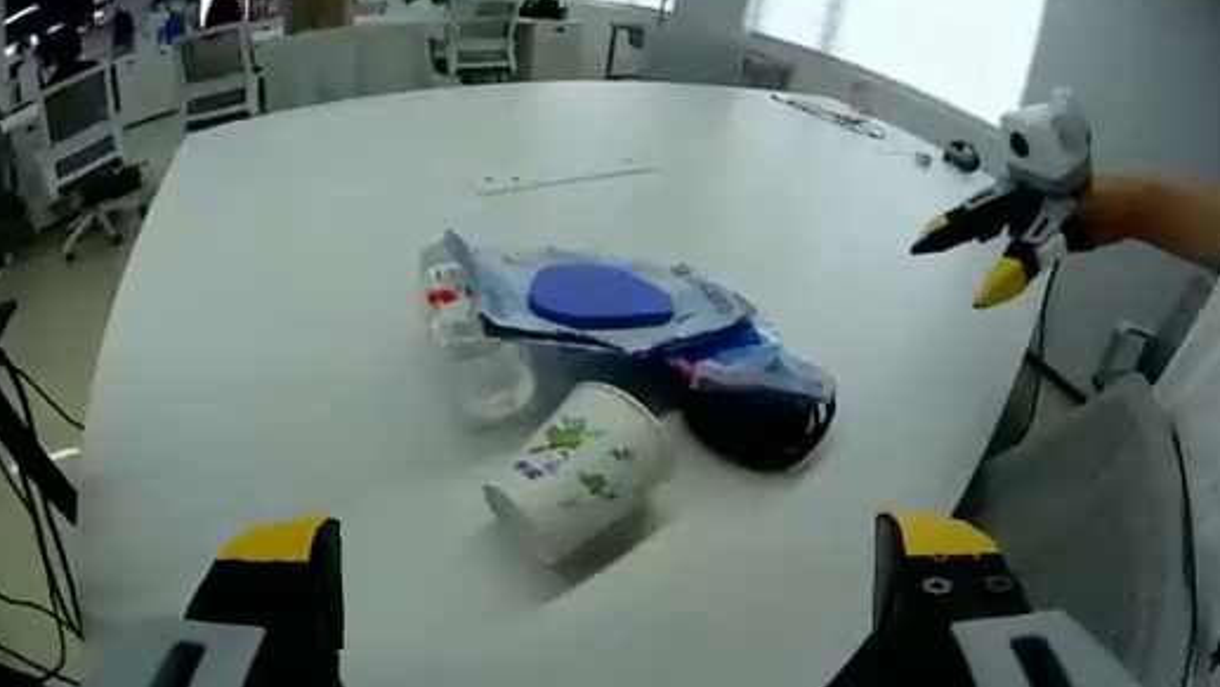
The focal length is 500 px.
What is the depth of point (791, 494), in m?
0.29
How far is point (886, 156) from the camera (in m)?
1.16
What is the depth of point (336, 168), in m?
0.60
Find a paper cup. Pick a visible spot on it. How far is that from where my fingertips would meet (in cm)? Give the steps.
Where the fingertips would meet: at (598, 495), depth ≈ 12.4 cm
Paper cup: at (581, 475), depth ≈ 22.3 cm
Ahead = object depth − fingertip depth = 22.3 − 12.4 = 9.9 cm
Right of the fingertips ≈ -1.0 cm
Down from the fingertips ≈ 3.0 cm
Straight-line distance = √(ahead² + right² + down²) = √(9.9² + (-1.0)² + 3.0²) = 10.4 cm
